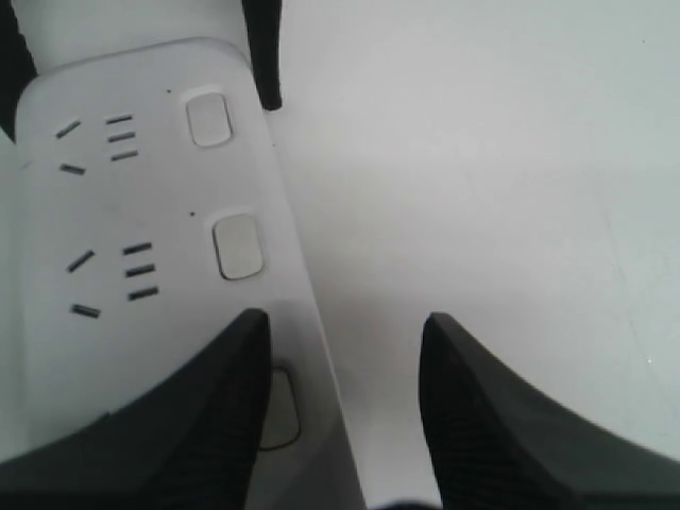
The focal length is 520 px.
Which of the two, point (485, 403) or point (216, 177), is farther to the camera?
point (216, 177)

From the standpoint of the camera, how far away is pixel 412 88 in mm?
184

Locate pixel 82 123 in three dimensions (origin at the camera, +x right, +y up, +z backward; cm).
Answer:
(-6.9, 2.9, -14.1)

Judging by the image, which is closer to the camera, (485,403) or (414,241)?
(485,403)

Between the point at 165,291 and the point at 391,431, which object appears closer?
the point at 165,291

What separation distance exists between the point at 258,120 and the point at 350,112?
4.8 cm

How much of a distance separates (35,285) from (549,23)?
18.5 cm

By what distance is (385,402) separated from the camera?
153 mm

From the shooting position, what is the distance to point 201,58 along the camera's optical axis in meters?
0.148

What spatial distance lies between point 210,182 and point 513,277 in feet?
0.313

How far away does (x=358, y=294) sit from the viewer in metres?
0.162

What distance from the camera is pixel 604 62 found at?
0.612 feet

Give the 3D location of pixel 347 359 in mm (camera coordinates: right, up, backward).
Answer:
(3, -39, -156)

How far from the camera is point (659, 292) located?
16.1 centimetres

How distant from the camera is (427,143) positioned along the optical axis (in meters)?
0.177

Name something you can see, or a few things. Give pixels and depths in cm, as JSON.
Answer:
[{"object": "switch", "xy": [282, 408], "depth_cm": 11.7}]

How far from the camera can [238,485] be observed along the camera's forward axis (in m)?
0.094

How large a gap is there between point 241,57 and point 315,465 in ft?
0.358
